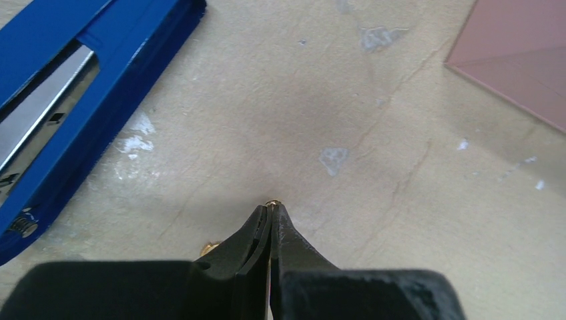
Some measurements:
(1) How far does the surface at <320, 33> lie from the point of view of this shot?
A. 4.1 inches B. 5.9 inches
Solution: B
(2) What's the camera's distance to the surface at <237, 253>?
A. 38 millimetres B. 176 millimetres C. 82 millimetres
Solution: C
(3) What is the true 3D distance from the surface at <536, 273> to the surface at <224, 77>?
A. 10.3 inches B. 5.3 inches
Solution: A
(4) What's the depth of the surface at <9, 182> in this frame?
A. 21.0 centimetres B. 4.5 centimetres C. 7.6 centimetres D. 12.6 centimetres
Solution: D
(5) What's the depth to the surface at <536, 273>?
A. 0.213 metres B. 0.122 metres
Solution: A
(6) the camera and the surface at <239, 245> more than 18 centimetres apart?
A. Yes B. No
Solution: B
